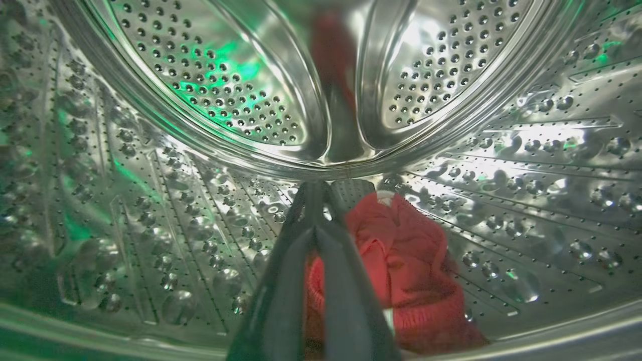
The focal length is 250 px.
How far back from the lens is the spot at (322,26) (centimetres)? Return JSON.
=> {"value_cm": 27.1}
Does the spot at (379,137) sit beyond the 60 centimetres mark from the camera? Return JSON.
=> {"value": false}
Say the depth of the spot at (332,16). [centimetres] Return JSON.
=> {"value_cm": 26.5}
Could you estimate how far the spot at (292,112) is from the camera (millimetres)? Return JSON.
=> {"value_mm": 331}
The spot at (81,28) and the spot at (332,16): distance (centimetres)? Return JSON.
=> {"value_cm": 24.7}
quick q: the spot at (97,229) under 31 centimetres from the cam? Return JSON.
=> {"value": true}
